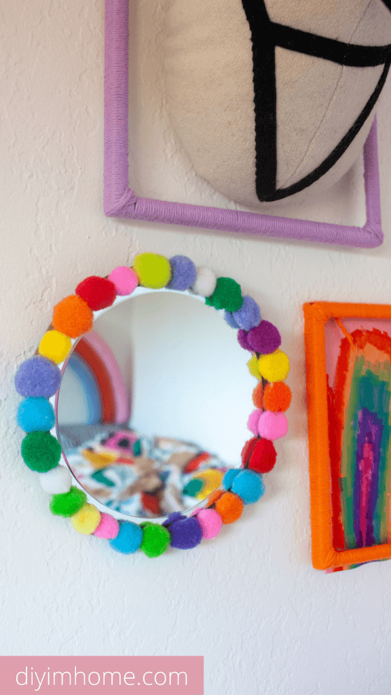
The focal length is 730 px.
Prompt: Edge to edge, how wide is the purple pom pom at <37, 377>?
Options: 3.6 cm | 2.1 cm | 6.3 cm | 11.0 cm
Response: 3.6 cm

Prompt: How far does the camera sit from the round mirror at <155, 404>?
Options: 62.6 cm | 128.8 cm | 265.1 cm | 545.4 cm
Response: 62.6 cm

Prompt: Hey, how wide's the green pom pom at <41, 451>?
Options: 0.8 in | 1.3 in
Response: 1.3 in

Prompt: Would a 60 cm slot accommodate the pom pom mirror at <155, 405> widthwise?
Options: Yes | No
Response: Yes

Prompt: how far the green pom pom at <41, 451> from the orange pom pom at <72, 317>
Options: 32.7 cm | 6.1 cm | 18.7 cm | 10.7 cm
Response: 10.7 cm

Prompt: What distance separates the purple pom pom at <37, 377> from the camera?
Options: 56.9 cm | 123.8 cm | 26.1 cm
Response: 56.9 cm

